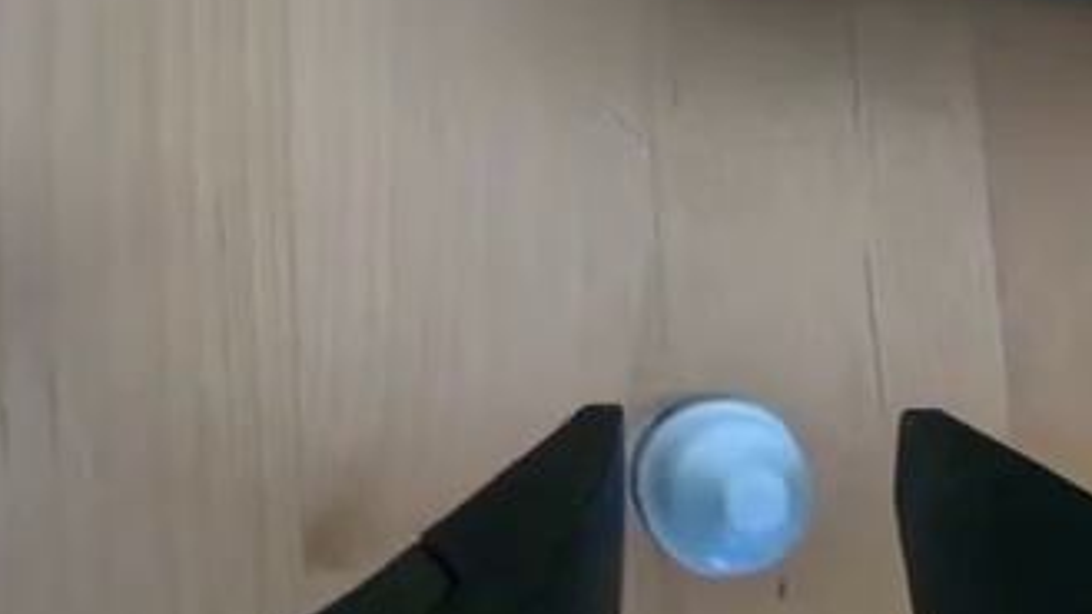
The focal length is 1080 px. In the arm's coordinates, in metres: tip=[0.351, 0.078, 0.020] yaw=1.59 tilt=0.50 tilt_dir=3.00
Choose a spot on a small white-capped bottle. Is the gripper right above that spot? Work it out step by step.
Small white-capped bottle: at (725, 492)
Spot straight below the gripper: (762, 453)
Error right in the picture ~ -0.004 m
Error up in the picture ~ -0.004 m
Picture right, in the arm's axes = (cos(yaw), sin(yaw)) = (cos(1.59), sin(1.59)) = (-0.019, 1.000)
Picture up, in the arm's axes = (-sin(yaw), cos(yaw)) = (-1.000, -0.019)
Move = error right * picture right + error up * picture up = -0.004 * (-0.019, 1.000) + (-0.004) * (-1.000, -0.019) = (0.004, -0.004) m
Target = tip + move = (0.351, 0.078) + (0.004, -0.004) = (0.355, 0.074) m
Length of the move = sqrt(0.004**2 + (-0.004)**2) = 0.006 m
Lined up (within 0.02 m)? 0.006 < 0.02, so yes
